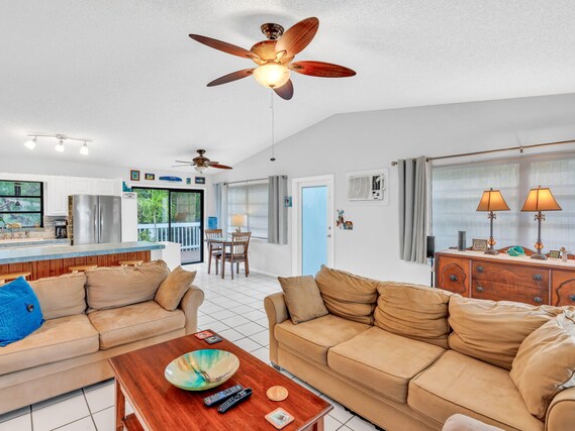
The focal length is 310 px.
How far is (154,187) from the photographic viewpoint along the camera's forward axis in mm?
6988

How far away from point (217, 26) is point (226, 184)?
16.9ft

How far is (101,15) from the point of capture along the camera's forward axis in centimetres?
222

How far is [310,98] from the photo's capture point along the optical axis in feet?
13.6

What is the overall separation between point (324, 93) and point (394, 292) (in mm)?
2670

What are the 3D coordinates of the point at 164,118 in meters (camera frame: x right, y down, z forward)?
(-1.75, -1.38, 4.34)

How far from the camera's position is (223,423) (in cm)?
137

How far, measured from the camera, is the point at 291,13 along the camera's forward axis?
2.23m

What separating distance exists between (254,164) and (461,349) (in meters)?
5.37

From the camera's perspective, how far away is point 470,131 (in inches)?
145

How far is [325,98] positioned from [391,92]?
88cm

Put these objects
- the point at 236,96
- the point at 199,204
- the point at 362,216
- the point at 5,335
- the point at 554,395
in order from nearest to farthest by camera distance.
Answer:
the point at 554,395
the point at 5,335
the point at 236,96
the point at 362,216
the point at 199,204

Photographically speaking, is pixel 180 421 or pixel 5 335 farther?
pixel 5 335

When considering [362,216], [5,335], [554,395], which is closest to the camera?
[554,395]

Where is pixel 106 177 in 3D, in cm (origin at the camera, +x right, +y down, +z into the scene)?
(-373, -79, 628)

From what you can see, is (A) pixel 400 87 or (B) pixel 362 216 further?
(B) pixel 362 216

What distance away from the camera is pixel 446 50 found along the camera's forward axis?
245cm

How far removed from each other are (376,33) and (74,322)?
10.8 feet

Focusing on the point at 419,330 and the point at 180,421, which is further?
the point at 419,330

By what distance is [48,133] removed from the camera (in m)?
4.40

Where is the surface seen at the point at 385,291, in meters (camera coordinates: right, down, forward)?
(0.79, 0.61, 2.49)

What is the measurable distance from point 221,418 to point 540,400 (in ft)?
4.72

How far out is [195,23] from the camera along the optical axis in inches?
93.8
